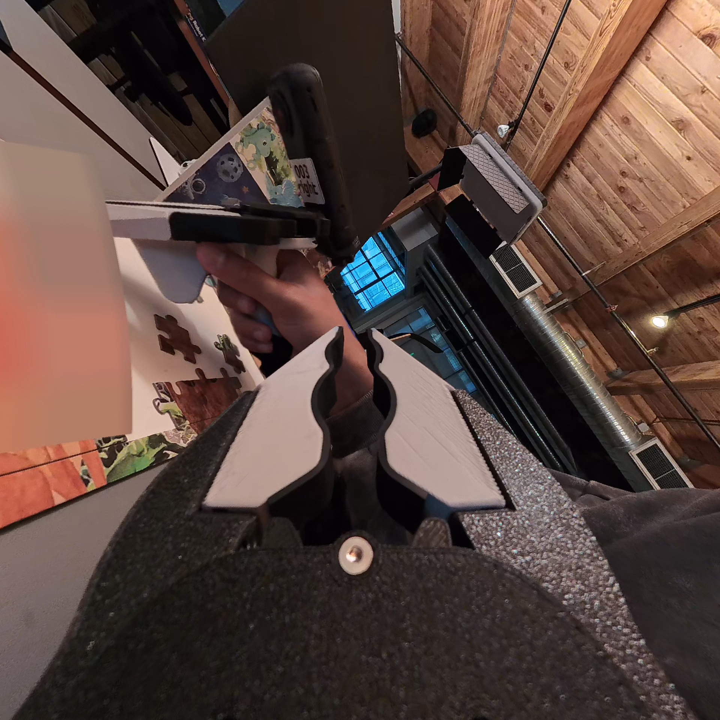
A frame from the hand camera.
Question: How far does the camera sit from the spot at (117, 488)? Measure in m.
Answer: 0.132 m

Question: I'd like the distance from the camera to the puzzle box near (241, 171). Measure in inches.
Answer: 14.5 in

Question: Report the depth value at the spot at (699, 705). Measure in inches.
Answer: 5.8 in

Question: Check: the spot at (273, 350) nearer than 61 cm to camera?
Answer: yes

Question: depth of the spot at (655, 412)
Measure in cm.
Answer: 370.3 cm

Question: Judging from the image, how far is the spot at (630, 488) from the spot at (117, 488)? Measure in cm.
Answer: 514.6 cm

